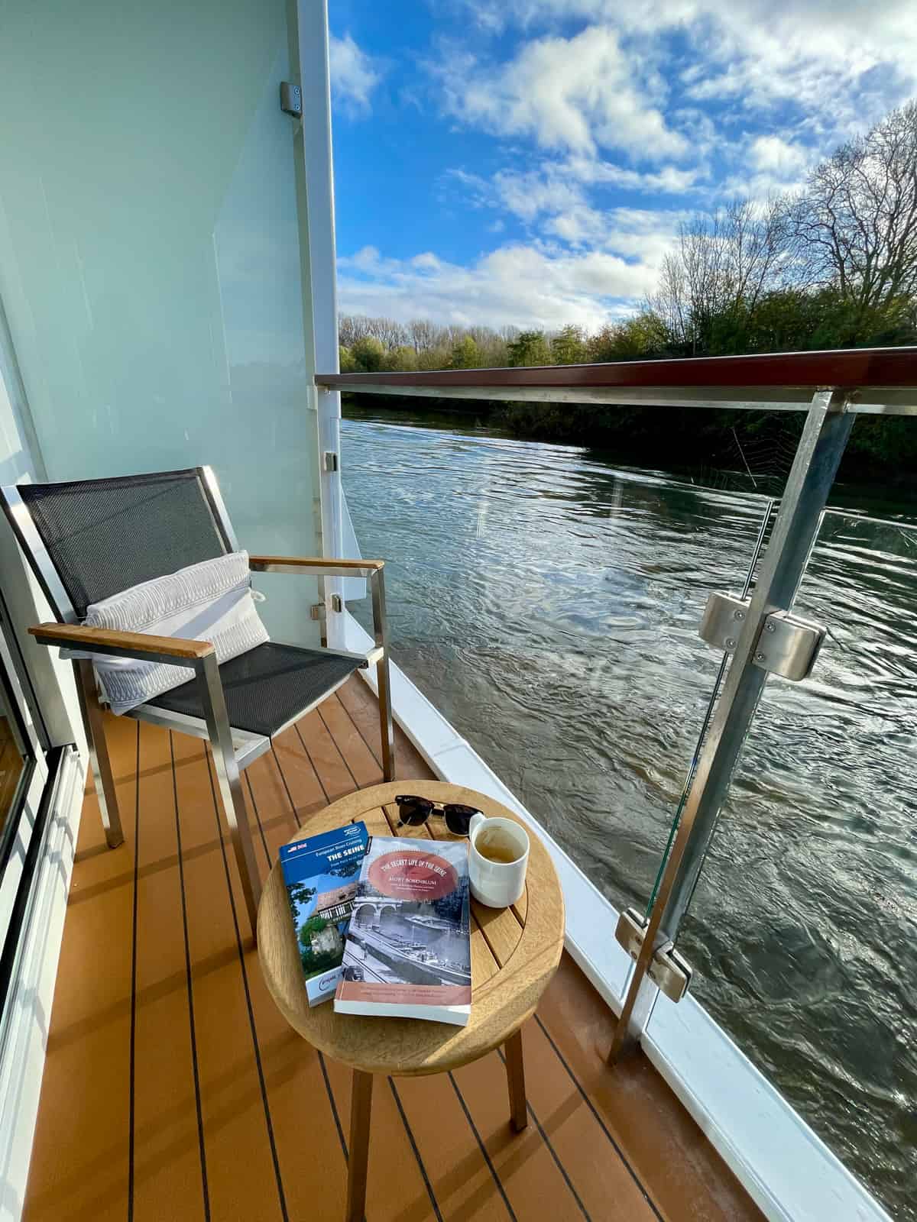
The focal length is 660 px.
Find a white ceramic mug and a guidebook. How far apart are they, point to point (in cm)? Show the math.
White ceramic mug: at (497, 873), depth: about 71.2 cm
Guidebook: at (409, 934), depth: about 67.9 cm
Difference in the image plane: about 10.3 cm
Depth difference = 71.2 - 67.9 = 3.3 cm
Straight-line distance = sqrt(difference in the image plane^2 + depth difference^2) = sqrt(10.3^2 + 3.3^2) = 10.8 cm
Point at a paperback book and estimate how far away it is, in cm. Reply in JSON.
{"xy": [323, 901], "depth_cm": 71.9}
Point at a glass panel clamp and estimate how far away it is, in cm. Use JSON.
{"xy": [773, 641], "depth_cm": 67.3}
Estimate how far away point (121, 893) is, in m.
1.149
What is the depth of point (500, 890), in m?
0.721
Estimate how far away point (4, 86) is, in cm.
119.5
